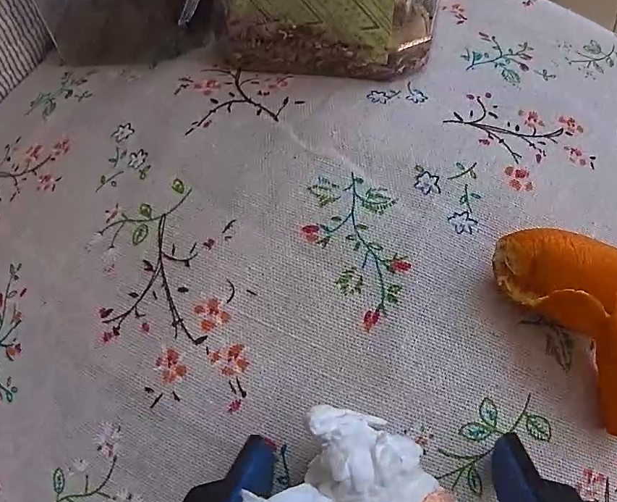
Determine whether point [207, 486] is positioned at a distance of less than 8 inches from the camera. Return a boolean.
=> true
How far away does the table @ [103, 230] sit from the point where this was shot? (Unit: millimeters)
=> 148 millimeters
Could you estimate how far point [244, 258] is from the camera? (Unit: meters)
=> 0.137 meters
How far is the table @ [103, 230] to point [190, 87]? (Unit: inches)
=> 2.8 inches
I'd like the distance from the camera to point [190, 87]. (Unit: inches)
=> 6.9 inches
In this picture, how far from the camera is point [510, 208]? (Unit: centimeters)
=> 13.8 centimeters
